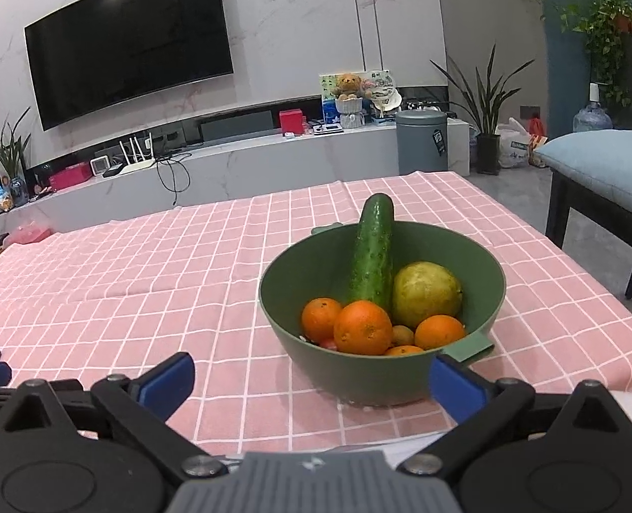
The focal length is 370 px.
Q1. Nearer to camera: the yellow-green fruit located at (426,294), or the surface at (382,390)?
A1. The surface at (382,390), I think.

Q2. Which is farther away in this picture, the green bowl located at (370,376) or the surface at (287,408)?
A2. It would be the surface at (287,408).

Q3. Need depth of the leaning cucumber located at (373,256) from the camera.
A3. About 33.7 centimeters from the camera.

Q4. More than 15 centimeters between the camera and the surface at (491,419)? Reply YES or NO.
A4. NO

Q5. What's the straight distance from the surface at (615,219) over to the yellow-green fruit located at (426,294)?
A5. Best guess: 48.1 centimeters.

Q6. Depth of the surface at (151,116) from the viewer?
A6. Roughly 196.6 centimeters.

